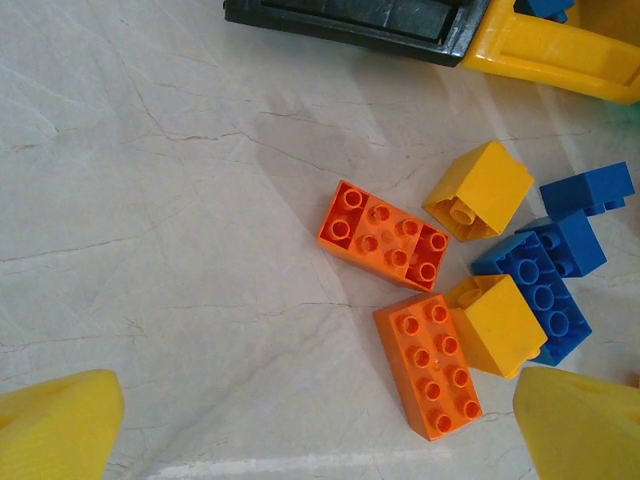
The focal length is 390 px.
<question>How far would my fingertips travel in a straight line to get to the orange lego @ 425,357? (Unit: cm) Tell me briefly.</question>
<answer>Estimated at 10.8 cm.</answer>
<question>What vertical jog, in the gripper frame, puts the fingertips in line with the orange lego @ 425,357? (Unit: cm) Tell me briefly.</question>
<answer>Move 5.8 cm down.</answer>
